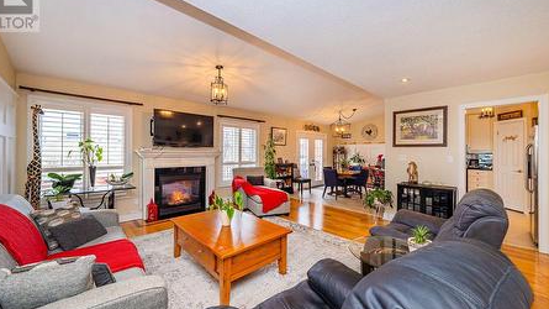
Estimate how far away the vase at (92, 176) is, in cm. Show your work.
Edges: (92, 165), (92, 187)
Real size ≈ 33.2 cm
Apparent size = 187 - 165 = 22 px
Focal length ≈ 230 px
Depth = focal length · real size / apparent size = 230 · 33.2 / 22 = 347.1 cm
